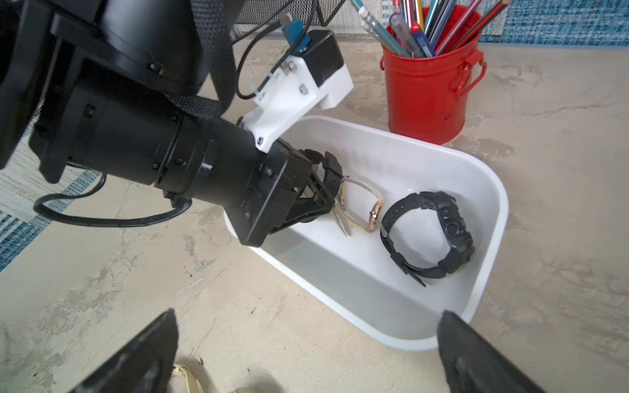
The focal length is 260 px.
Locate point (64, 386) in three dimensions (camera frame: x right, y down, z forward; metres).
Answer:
(-0.285, 0.201, 0.306)

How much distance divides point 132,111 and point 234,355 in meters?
0.234

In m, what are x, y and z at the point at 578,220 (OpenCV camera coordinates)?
(0.241, 0.020, 0.249)

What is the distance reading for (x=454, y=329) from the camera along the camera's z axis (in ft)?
0.297

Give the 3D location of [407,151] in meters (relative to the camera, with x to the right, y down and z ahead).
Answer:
(0.096, -0.043, 0.273)

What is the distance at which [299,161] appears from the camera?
184 mm

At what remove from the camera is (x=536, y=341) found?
0.215 m

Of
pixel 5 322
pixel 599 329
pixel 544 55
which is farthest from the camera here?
pixel 5 322

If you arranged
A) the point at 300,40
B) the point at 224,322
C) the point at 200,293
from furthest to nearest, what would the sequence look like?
the point at 200,293
the point at 224,322
the point at 300,40

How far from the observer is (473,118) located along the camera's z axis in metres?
0.339

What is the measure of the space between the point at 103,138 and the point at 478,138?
0.364m

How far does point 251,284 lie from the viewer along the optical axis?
0.306m

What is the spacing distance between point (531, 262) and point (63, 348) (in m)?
0.528

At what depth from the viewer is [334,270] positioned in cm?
28.6

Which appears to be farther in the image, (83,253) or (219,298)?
(83,253)

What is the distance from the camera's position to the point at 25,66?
0.328ft

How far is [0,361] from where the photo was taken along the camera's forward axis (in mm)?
350

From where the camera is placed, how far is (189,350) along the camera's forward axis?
28.7 cm

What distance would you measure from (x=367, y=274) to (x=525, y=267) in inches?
5.38

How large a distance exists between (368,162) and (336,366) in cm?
20.1

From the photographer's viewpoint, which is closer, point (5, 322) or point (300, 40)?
point (300, 40)

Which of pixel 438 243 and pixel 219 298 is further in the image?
pixel 219 298

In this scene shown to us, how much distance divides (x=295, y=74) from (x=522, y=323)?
253 mm
